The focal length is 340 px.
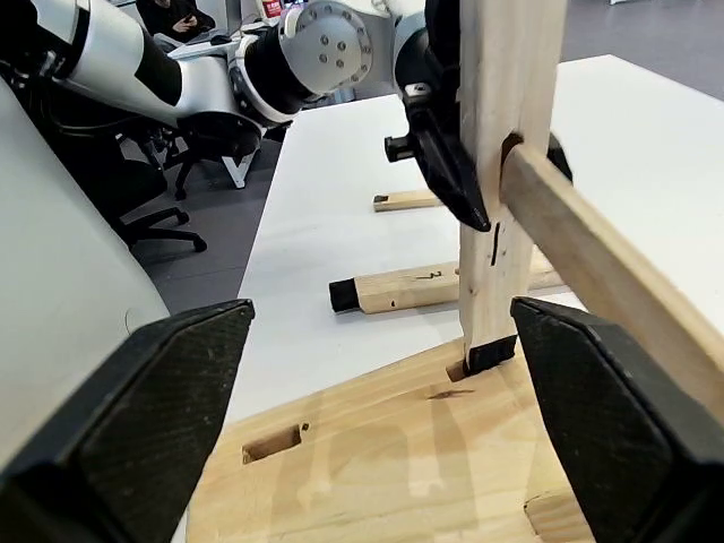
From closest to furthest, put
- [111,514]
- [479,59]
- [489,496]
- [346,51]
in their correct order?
[111,514]
[479,59]
[489,496]
[346,51]

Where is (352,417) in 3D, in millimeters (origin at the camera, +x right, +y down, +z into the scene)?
(-16, 86, 228)

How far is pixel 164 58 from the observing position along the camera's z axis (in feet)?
0.908

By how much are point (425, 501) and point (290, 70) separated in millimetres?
315

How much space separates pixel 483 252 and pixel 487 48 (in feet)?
0.302

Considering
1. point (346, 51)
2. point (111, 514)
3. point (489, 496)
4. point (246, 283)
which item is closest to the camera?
point (111, 514)

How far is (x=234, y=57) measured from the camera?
28.7 centimetres

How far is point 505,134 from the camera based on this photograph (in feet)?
0.525

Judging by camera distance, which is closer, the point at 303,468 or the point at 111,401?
the point at 111,401

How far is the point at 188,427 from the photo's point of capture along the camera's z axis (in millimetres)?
71

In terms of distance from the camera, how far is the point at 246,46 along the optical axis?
11.14 inches

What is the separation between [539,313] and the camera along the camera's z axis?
0.087m

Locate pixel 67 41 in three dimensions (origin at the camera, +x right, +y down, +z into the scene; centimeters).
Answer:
(-21.2, -16.9, 23.0)

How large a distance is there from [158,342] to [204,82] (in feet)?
1.014

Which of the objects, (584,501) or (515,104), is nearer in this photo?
(584,501)

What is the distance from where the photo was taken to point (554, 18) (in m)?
0.137

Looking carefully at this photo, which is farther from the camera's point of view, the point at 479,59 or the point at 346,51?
the point at 346,51

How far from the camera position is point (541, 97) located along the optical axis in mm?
154

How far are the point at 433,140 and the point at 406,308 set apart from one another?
163mm

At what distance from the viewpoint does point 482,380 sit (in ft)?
0.757

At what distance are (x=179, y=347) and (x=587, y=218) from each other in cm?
13.4

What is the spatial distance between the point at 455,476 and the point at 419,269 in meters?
0.168

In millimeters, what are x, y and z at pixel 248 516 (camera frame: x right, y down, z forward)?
(-73, 129, 195)
